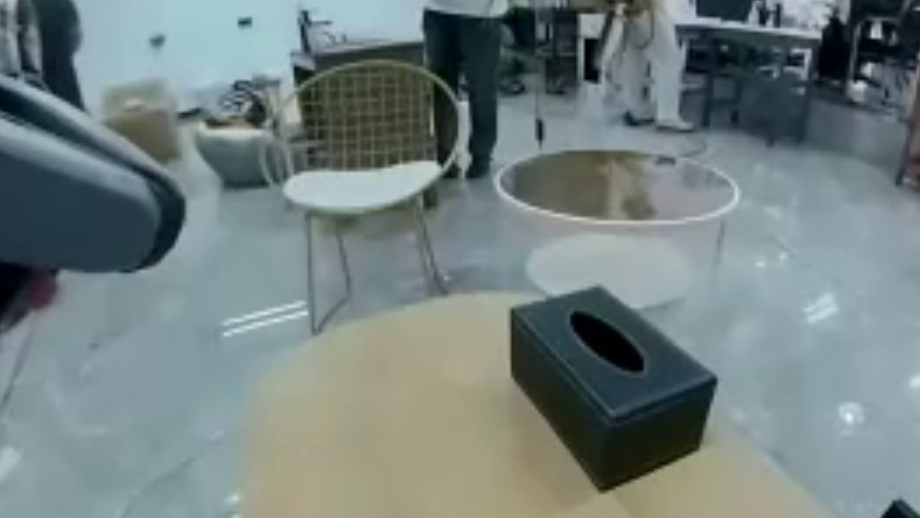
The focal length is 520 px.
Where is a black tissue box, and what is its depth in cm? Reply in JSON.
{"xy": [603, 376], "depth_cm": 48.8}
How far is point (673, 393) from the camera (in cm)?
46.3
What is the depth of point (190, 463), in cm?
111.6
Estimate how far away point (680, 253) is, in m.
1.24
